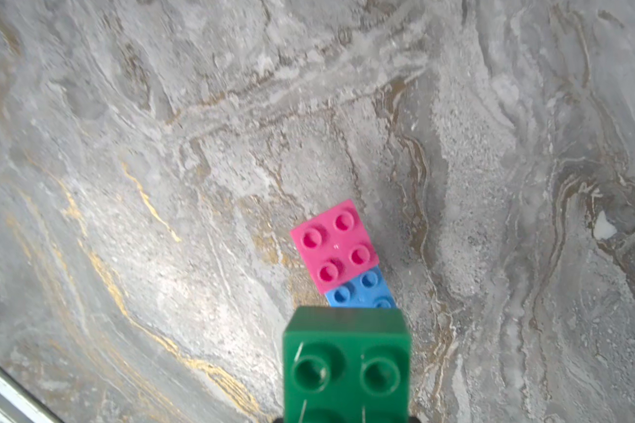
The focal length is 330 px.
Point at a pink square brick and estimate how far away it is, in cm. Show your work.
Location: (331, 238)
Edges: (319, 214), (351, 278)
Size in pixels = sqrt((351 - 319)^2 + (278 - 214)^2) = 72 px
Real size: about 3.1 cm
Depth = focal length * real size / size in pixels = 330 * 3.1 / 72 = 14.2 cm
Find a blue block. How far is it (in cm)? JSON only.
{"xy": [364, 291], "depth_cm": 16.6}
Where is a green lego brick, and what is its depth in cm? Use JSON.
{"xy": [345, 351], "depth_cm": 8.1}
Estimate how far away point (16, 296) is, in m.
0.225
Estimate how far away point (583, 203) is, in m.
0.269
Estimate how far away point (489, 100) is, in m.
0.251
